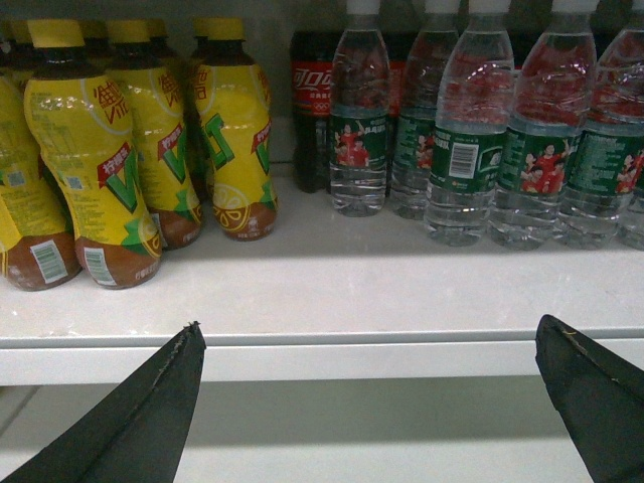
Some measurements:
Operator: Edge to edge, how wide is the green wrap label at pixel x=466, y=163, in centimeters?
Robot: 5.9 cm
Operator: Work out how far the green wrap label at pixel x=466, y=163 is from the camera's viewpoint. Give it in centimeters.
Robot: 36.3 cm
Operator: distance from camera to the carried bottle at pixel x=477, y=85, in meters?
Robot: 0.338 m
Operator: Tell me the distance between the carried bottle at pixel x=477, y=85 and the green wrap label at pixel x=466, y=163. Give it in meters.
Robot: 0.066 m
